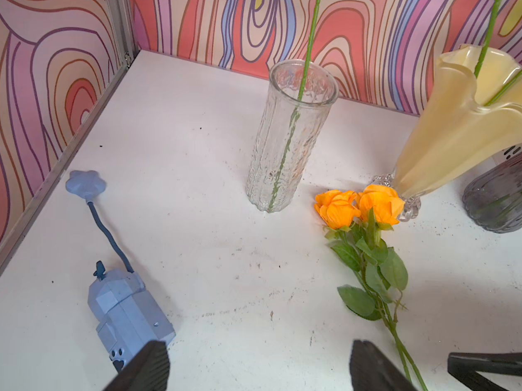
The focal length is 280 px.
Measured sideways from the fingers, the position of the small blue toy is 4.8 inches to the left.
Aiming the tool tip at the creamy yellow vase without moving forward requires 9.3 inches to the right and 0.3 inches up.
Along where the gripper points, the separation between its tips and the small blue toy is 5.2 inches.
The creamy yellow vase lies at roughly 12.6 inches from the camera.
